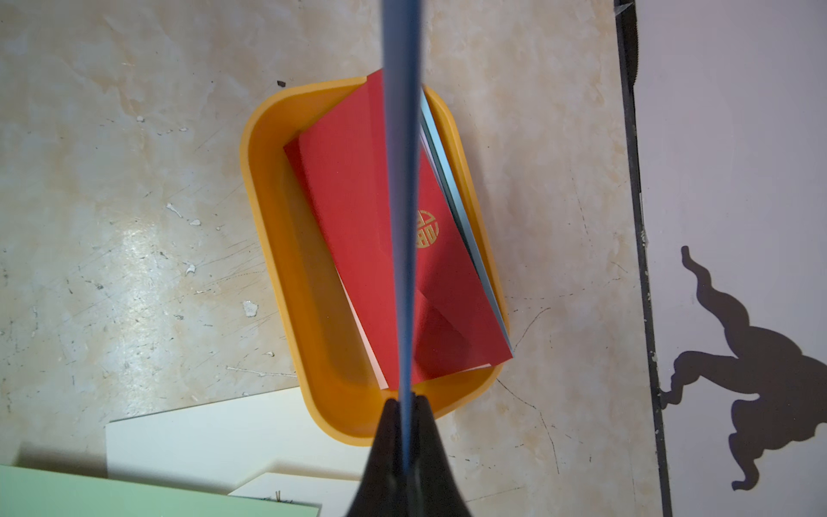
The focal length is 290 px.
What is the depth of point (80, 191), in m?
0.224
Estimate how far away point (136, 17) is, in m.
0.241
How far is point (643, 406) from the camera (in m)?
0.350
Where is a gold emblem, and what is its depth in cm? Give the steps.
Location: (426, 221)
Edge pixels: (427, 246), (428, 212)
Size in the image = √((428 − 427)² + (246 − 212)²) = 34 px
Real size ≈ 2.4 cm
Distance = focal length × real size / size in the image = 290 × 2.4 / 34 = 20.5 cm
